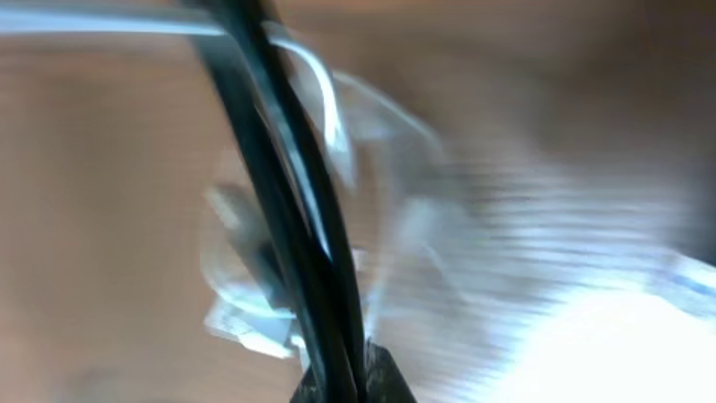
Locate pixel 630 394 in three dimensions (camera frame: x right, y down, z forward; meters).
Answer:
(0.077, 0.055, 0.138)

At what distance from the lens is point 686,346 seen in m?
0.128

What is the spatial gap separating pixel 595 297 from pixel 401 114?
0.259 feet

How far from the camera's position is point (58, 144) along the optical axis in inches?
11.64

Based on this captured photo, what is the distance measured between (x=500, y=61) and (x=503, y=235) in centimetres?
5.0

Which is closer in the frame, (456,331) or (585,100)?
(585,100)

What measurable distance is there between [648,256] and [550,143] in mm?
39

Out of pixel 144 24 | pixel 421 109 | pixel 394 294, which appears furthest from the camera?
pixel 144 24

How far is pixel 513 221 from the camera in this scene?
147mm

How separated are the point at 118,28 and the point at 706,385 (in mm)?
264

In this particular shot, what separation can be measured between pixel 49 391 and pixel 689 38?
1.664 ft

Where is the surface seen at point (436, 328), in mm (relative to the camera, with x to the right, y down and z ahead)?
(27, 44, 170)

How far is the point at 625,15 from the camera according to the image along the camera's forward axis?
4.73 inches

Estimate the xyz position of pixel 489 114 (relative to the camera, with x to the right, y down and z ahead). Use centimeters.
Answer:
(3.8, -2.5, 14.4)

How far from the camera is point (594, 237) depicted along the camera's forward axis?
5.32 inches

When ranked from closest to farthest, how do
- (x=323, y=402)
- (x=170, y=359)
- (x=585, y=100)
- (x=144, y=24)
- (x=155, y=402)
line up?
(x=323, y=402)
(x=585, y=100)
(x=144, y=24)
(x=170, y=359)
(x=155, y=402)

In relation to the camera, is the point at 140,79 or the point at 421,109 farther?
the point at 140,79

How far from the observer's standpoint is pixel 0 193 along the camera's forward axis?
0.369 metres

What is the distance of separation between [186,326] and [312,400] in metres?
0.210

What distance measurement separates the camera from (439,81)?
150 mm

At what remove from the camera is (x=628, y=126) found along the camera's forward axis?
125mm

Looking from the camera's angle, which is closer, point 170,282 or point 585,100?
point 585,100

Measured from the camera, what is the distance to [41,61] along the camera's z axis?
11.15 inches
